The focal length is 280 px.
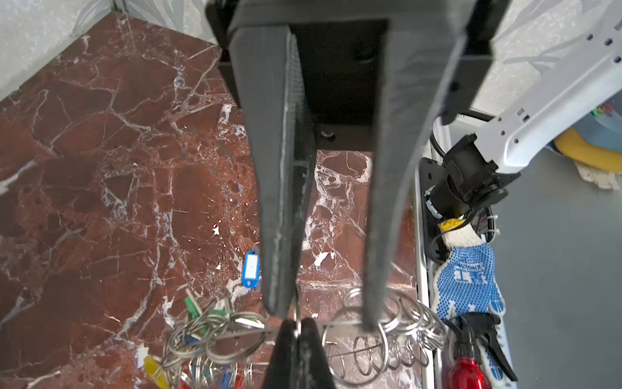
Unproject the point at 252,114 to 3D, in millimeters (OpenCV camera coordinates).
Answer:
(-18, -23, 84)

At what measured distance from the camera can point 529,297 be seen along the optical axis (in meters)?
0.484

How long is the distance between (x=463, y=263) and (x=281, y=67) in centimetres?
47.4

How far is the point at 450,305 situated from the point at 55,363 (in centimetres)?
48.8

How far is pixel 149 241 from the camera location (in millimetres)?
384

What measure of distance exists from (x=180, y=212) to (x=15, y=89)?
0.361 metres

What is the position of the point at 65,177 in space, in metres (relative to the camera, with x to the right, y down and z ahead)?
(-0.355, -0.024, 0.396)

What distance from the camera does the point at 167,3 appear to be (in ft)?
2.072

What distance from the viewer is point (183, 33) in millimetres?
615

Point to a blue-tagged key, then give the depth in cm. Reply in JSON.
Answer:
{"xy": [251, 269], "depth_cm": 39.7}

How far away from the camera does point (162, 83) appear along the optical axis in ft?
1.730

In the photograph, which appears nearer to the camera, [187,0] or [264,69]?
[264,69]

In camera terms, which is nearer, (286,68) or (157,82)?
(286,68)

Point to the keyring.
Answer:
[409, 322]

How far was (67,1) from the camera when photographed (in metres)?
0.526

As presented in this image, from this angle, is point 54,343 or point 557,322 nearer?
point 54,343

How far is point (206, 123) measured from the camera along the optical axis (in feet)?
1.659

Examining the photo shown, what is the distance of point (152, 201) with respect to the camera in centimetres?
41.0

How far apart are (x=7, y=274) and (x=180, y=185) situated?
0.214m
